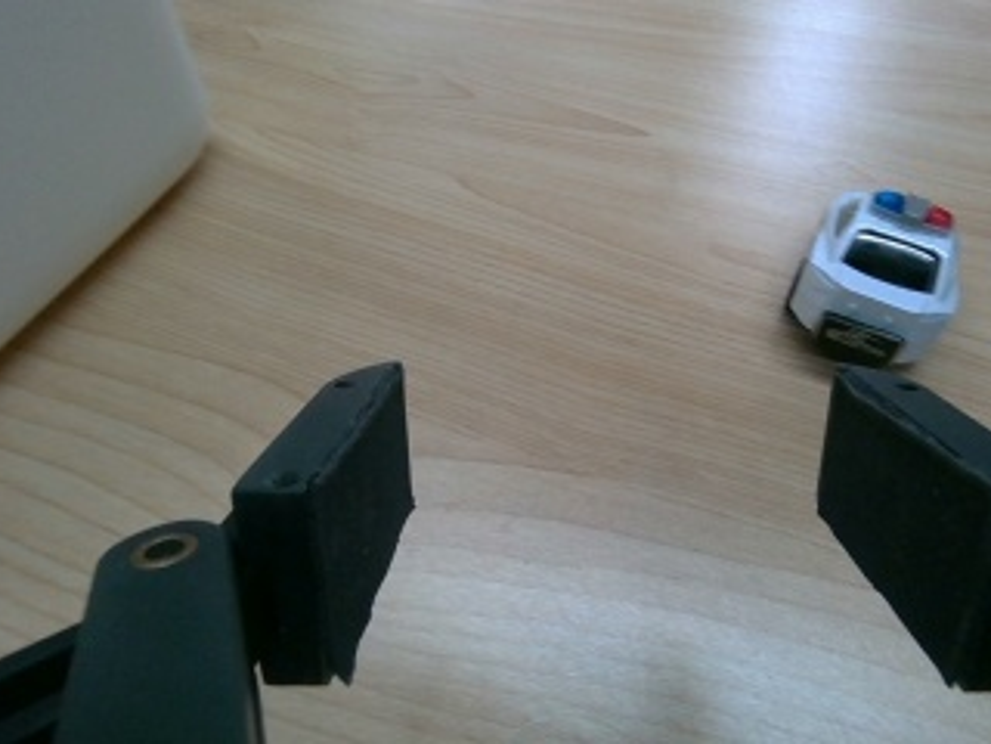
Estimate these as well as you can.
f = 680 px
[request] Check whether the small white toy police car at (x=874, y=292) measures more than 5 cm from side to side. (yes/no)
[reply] no
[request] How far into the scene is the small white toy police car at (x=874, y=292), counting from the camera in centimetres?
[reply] 17.4 cm
